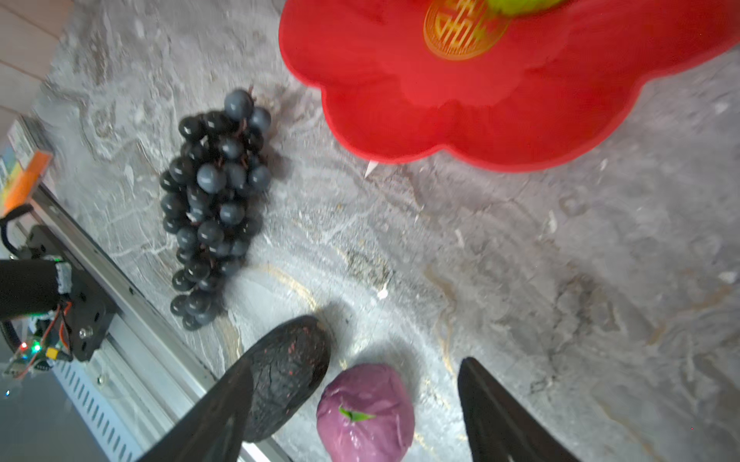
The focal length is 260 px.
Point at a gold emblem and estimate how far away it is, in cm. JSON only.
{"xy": [463, 29], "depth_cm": 19.0}
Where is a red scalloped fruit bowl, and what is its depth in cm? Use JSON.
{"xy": [433, 76], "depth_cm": 19.4}
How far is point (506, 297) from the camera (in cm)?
16.6
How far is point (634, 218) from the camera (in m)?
0.149
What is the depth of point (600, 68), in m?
0.142
